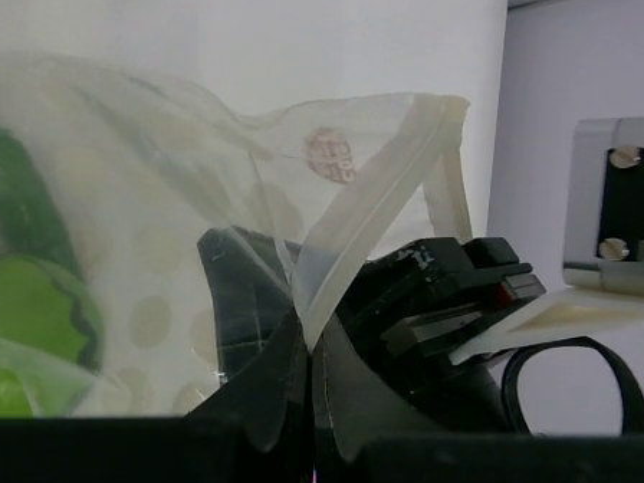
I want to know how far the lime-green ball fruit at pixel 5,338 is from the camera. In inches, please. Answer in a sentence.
The lime-green ball fruit at pixel 5,338 has a depth from the camera of 11.1 inches.

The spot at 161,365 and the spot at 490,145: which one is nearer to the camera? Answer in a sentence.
Between the spot at 490,145 and the spot at 161,365, the nearer to the camera turns out to be the spot at 161,365.

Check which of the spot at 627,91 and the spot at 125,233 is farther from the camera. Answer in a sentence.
Between the spot at 627,91 and the spot at 125,233, the more distant from the lens is the spot at 627,91.

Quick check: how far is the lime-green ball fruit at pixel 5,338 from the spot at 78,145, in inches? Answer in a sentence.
The spot at 78,145 lies at a distance from the lime-green ball fruit at pixel 5,338 of about 4.5 inches.

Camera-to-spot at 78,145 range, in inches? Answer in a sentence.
The camera's distance to the spot at 78,145 comes out to 12.6 inches.

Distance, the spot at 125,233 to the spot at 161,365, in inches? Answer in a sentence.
The spot at 125,233 and the spot at 161,365 sit about 3.3 inches from each other.

